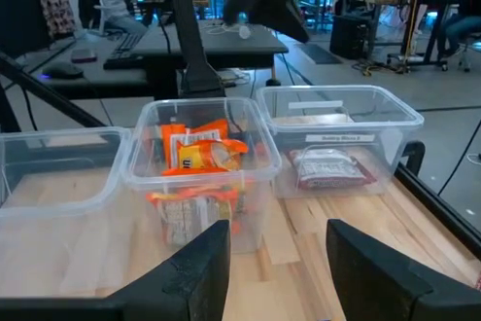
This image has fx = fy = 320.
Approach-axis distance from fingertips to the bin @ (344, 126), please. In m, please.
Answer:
0.375
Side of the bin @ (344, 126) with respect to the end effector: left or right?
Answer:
right
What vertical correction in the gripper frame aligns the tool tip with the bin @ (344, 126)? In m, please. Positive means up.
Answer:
-0.040
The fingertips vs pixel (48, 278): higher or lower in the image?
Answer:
higher
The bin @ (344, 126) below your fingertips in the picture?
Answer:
no
